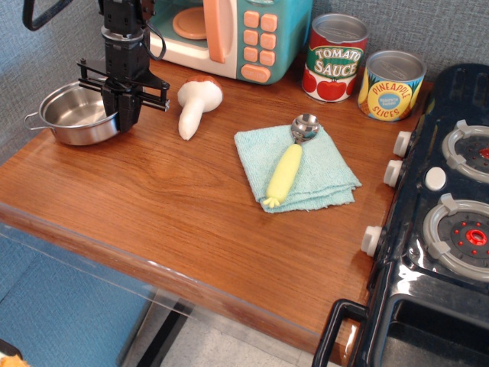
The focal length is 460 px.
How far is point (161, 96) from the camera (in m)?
0.484
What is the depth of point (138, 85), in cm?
49.1
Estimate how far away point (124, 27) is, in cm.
44.2
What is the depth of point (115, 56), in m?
0.463
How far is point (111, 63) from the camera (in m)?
0.468
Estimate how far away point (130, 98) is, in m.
0.483
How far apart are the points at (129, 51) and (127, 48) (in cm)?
0.4
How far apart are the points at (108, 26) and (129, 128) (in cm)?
11.2
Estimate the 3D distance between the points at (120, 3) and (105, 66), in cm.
8.2
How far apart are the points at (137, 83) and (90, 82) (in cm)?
6.1
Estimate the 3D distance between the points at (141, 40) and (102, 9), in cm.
4.6
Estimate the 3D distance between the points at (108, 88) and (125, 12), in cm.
8.6
